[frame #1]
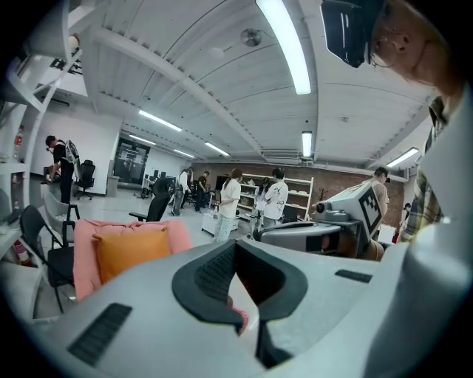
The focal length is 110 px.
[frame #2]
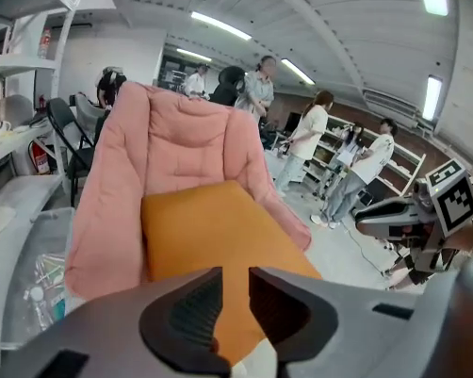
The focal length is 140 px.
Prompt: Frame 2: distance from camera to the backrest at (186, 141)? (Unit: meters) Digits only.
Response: 0.59

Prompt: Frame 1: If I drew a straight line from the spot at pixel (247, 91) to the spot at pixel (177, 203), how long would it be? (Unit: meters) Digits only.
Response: 3.30

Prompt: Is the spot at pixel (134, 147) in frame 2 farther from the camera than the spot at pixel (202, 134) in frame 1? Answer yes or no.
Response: No.

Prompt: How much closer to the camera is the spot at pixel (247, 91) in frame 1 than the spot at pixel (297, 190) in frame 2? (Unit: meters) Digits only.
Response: 1.07

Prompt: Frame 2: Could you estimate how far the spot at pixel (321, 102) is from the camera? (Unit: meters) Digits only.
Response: 1.49

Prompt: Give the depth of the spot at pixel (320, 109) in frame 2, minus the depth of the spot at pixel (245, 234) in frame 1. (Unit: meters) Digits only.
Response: -1.49

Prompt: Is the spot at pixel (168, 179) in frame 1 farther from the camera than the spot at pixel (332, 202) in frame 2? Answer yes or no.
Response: No.

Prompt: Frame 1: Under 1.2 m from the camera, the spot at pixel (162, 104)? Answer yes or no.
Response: No.

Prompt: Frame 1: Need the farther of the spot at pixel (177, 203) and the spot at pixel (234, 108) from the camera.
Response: spot at pixel (177, 203)

